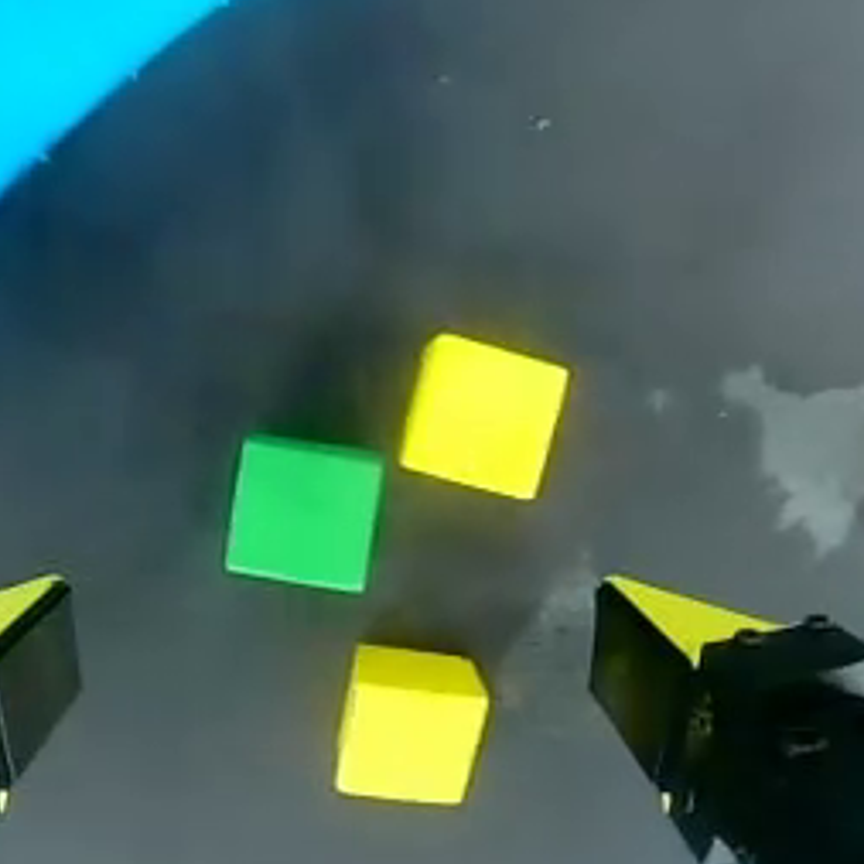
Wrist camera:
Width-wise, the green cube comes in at 3.1cm.
